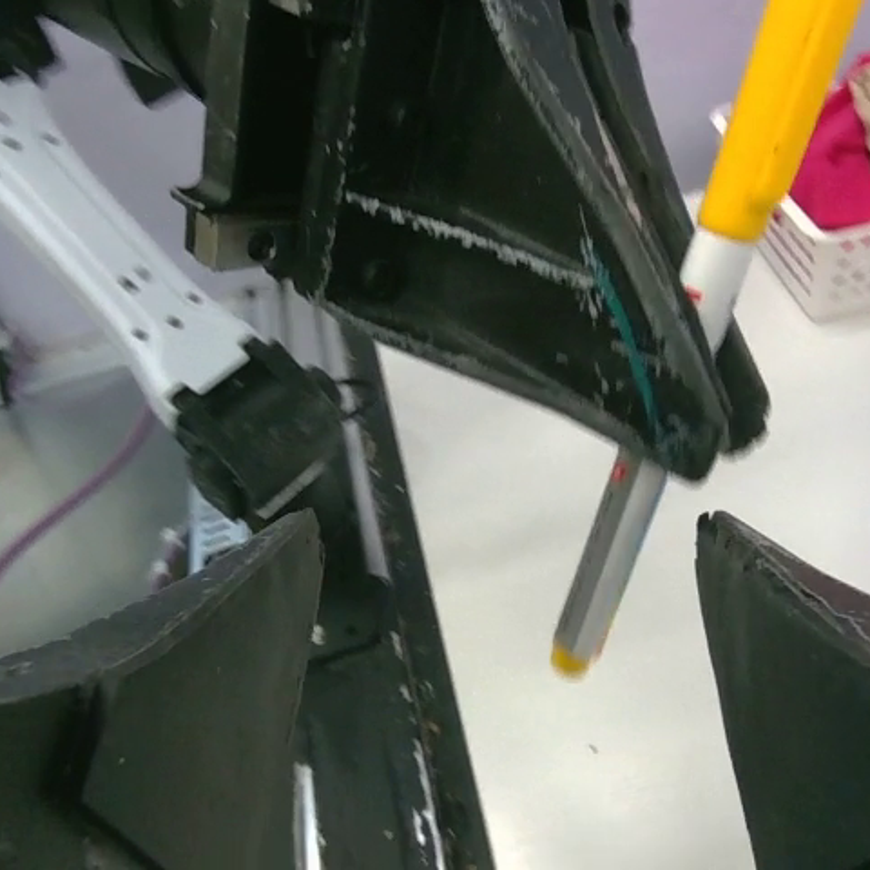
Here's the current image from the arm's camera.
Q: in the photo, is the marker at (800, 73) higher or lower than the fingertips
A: In the photo, the marker at (800, 73) appears higher than the fingertips.
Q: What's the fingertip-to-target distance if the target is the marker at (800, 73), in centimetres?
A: The separation between the fingertips and the marker at (800, 73) measures 8.9cm.
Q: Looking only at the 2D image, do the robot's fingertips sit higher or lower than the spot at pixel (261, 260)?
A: The robot's fingertips are lower in the 2D image.
